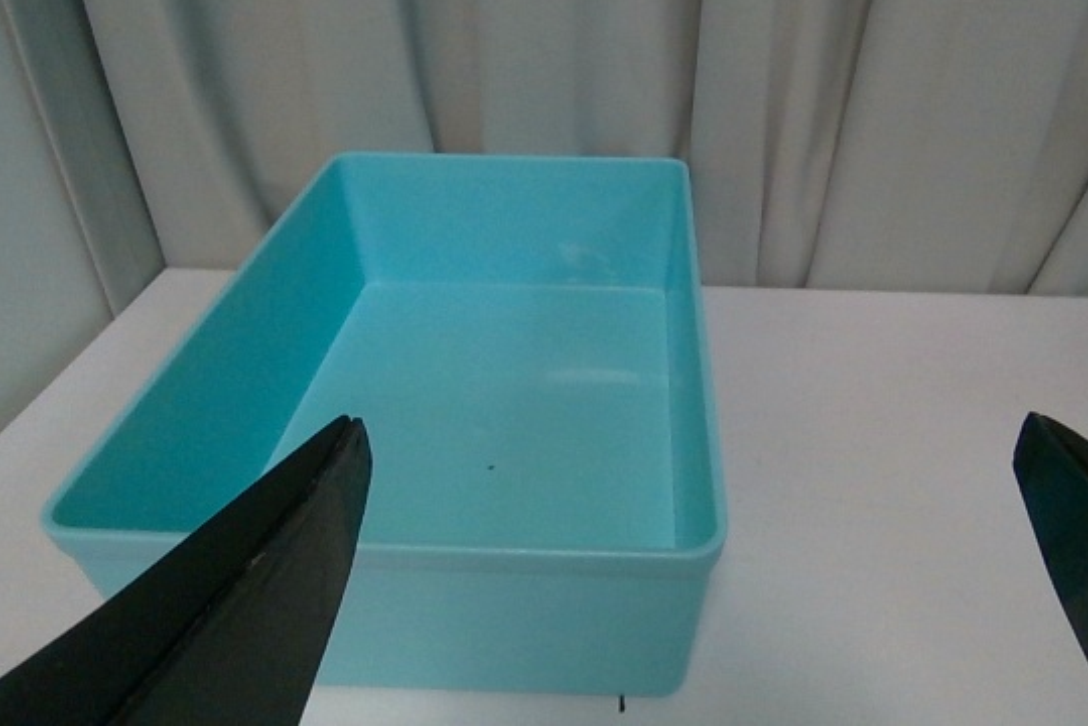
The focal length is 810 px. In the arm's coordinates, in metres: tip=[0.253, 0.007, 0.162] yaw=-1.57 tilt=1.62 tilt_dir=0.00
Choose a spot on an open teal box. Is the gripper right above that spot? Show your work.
Open teal box: pixel (389, 616)
Spot straight below the gripper: below the image
Error right in the image ~ -0.082 m
Error up in the image ~ 0.116 m
Image right, in the arm's axes = (cos(yaw), sin(yaw)) = (cos(-1.57), sin(-1.57)) = (0.001, -1.000)
Image up, in the arm's axes = (-sin(yaw), cos(yaw)) = (1.000, 0.001)
Move = error right * image right + error up * image up = -0.082 * (0.001, -1.000) + 0.116 * (1.000, 0.001) = (0.116, 0.082) m
New position = tip + move = (0.253, 0.007) + (0.116, 0.082) = (0.369, 0.089) m
Length of the move = sqrt(0.116**2 + 0.082**2) = 0.142 m
Lined up (within 0.02 m)? 0.142 >= 0.02, so no
